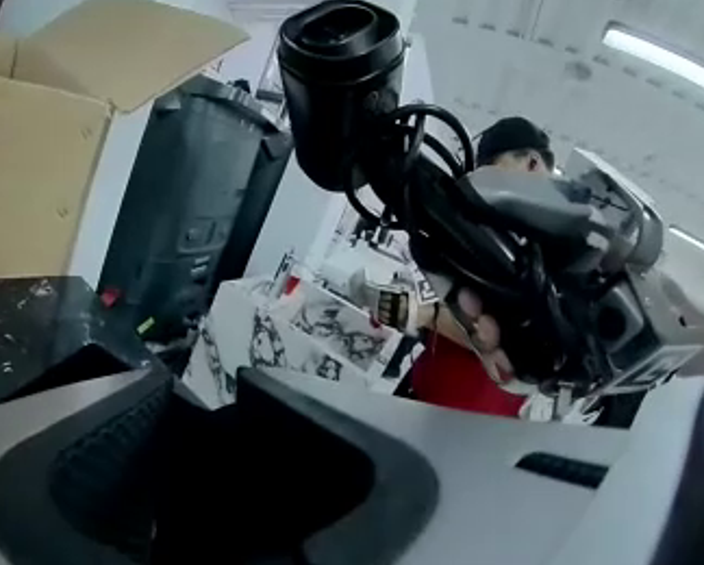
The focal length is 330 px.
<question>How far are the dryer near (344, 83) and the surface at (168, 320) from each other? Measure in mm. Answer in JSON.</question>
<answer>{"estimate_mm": 1137}</answer>
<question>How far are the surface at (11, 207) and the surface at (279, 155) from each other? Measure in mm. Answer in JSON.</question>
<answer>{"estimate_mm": 1334}</answer>
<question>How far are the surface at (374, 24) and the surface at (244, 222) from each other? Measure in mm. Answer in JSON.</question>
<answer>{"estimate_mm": 1385}</answer>
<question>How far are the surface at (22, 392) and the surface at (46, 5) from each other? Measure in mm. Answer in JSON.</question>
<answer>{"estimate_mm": 1365}</answer>
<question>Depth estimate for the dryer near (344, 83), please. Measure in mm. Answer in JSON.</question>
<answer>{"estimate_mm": 152}</answer>
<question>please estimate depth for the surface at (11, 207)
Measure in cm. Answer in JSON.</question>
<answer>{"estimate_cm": 24.4}</answer>
